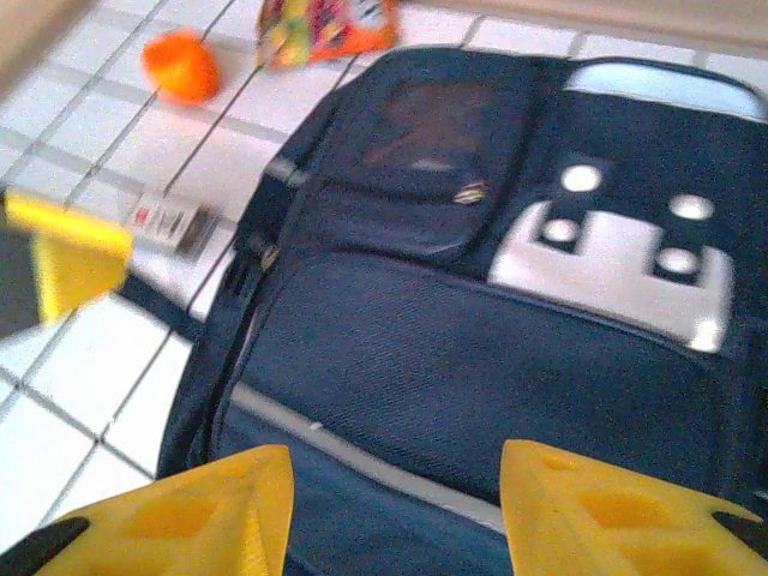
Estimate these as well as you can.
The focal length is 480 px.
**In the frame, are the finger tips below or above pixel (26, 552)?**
above

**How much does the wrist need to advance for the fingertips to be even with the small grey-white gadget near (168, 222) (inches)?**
approximately 13 inches

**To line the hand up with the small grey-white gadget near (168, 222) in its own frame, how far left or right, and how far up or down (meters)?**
left 0.19 meters and down 0.06 meters

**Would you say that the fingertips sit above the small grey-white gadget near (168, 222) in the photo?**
no

